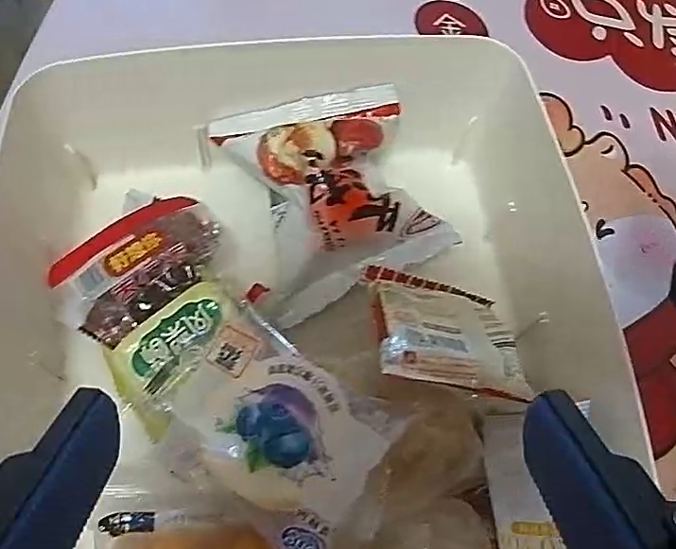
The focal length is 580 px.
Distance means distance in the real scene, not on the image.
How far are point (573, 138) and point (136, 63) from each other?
27.2cm

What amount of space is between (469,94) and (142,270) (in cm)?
18.6

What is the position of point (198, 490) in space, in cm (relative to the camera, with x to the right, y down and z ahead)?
(-5.1, 8.0, 20.0)

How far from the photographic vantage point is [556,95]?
0.371m

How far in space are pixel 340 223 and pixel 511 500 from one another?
0.136 meters

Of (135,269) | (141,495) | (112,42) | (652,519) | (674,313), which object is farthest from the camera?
(112,42)

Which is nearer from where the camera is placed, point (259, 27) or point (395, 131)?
point (395, 131)

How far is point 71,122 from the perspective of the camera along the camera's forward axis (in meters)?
0.267

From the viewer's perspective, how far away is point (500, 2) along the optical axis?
0.414 meters

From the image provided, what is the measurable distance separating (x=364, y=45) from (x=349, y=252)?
9.8 centimetres

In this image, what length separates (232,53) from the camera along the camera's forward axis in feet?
0.828

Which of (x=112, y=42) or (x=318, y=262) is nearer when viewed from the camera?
(x=318, y=262)

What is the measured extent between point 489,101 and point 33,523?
27.6 cm

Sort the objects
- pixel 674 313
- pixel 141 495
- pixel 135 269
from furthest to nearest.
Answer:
pixel 674 313 > pixel 135 269 > pixel 141 495

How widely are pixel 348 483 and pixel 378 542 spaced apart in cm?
4.0

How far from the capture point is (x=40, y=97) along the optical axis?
24.2 centimetres

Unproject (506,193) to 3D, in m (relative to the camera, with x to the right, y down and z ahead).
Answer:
(0.086, -0.041, 0.287)

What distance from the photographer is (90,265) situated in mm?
254

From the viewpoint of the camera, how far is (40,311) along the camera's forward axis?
9.57 inches

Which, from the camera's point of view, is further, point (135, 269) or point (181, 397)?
point (135, 269)

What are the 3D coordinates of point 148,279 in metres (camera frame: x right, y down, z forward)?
(-0.086, 0.003, 0.256)

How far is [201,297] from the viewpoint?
242 mm

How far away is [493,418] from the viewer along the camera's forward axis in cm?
23.0
